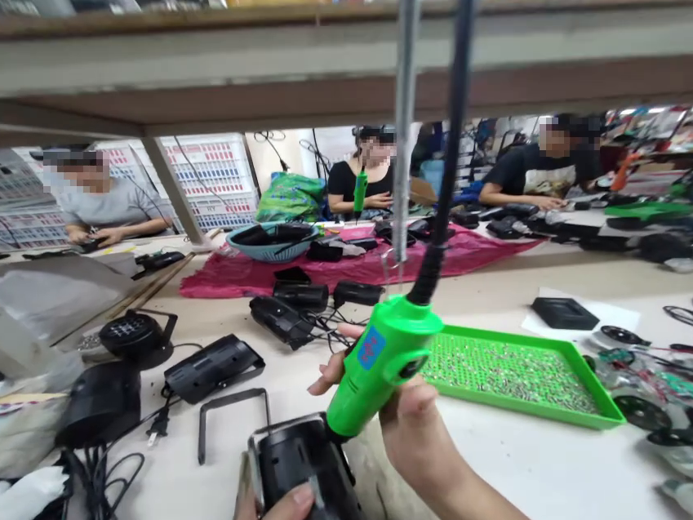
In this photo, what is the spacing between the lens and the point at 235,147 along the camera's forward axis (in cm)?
153.5

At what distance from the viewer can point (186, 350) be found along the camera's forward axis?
1.505 feet

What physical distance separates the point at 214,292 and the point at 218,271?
0.187 m

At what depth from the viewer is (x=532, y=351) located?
0.441 m

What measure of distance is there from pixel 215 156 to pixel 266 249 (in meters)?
1.276

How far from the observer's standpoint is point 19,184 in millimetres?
2349

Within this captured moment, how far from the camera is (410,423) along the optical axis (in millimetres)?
140

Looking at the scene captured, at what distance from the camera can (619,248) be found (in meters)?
0.854

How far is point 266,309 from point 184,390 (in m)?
0.190

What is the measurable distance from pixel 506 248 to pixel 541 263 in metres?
0.101

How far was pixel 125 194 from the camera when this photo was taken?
1219 mm

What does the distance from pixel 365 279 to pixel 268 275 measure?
0.975ft

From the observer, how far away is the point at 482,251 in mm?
807

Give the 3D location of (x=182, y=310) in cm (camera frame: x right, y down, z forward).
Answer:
(-39.4, 16.2, 58.2)

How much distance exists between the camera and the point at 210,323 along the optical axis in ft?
1.728

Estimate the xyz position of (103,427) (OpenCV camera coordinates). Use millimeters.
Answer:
(-297, 271, 283)

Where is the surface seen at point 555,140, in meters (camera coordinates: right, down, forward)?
(0.926, -0.706, 1.232)

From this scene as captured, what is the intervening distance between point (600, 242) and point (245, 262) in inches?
46.48
